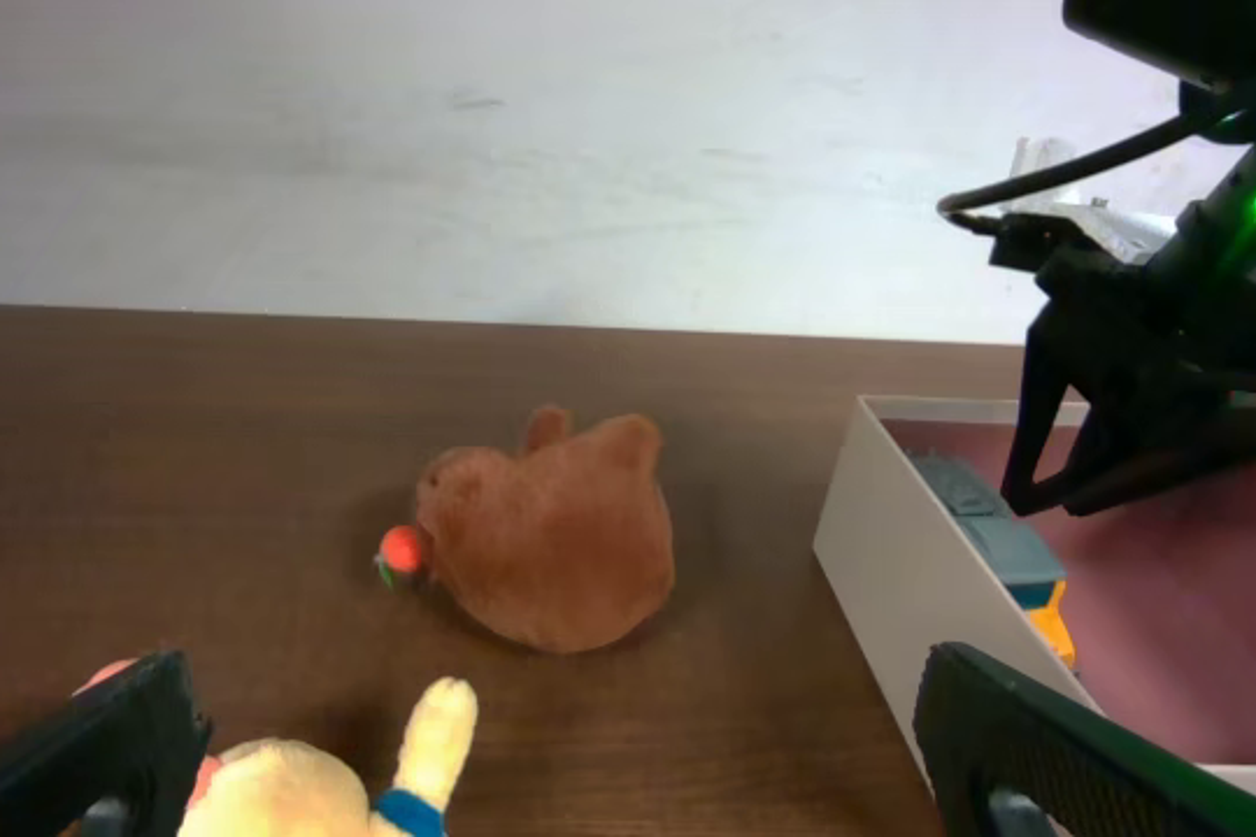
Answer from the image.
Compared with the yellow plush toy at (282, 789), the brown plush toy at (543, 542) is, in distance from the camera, farther.
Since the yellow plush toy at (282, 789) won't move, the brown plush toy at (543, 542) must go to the left in the image to meet it.
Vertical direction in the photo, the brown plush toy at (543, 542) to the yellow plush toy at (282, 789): down.
